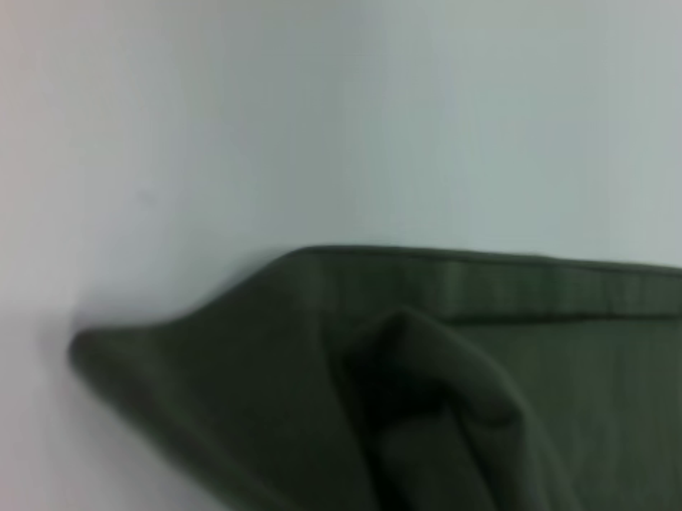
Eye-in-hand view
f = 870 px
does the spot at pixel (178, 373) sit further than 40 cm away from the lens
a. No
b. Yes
a
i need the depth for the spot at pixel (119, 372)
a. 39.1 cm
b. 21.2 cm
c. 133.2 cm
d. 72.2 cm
b
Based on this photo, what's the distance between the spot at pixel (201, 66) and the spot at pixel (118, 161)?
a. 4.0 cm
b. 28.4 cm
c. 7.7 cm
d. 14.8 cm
a
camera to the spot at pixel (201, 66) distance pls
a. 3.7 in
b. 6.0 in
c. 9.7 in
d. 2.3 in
c
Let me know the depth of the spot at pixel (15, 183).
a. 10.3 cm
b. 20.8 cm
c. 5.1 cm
b
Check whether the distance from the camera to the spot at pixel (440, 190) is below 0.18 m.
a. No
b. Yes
a
